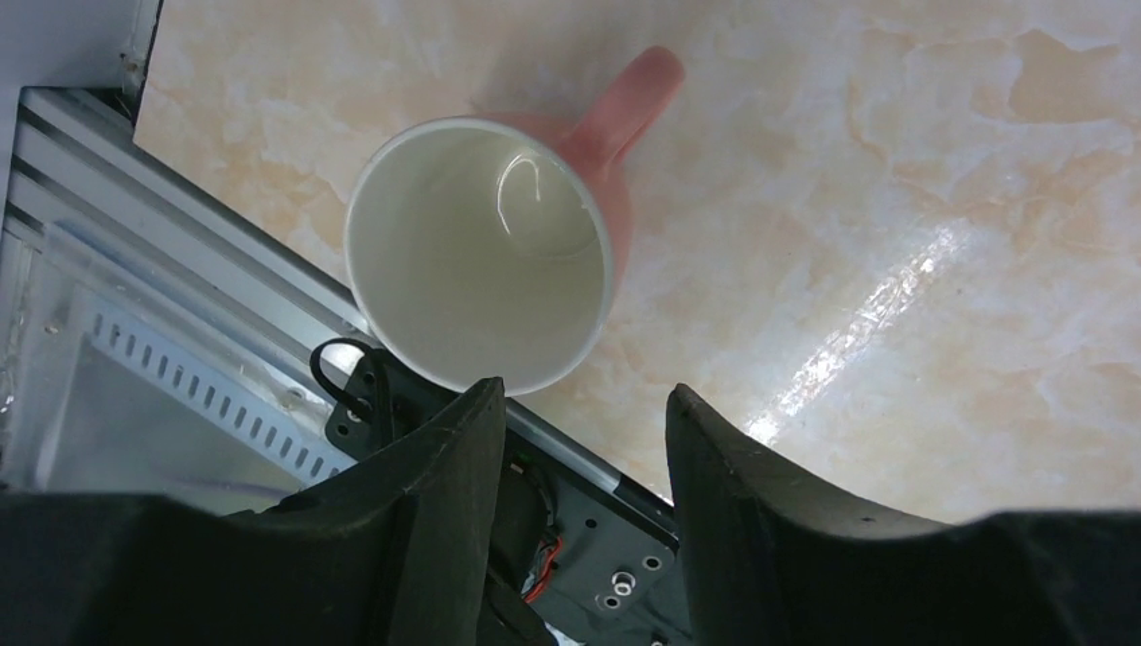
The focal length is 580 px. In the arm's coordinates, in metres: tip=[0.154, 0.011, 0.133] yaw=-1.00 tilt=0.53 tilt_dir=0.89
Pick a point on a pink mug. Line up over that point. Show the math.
Pink mug: at (489, 225)
Spot straight below the gripper: (631, 268)
Offset right in the picture ≈ -0.066 m
Offset up in the picture ≈ 0.017 m
Picture right, in the arm's axes = (cos(yaw), sin(yaw)) = (cos(-1.00), sin(-1.00)) = (0.540, -0.841)
Picture up, in the arm's axes = (-sin(yaw), cos(yaw)) = (0.841, 0.540)
Move = offset right · picture right + offset up · picture up = -0.066 · (0.540, -0.841) + 0.017 · (0.841, 0.540) = (-0.021, 0.065) m
Target = tip + move = (0.154, 0.011) + (-0.021, 0.065) = (0.133, 0.076) m
Length of the move = √((-0.021)² + 0.065²) = 0.068 m
Already lined up (within 0.02 m)? 0.068 ≥ 0.02, so no
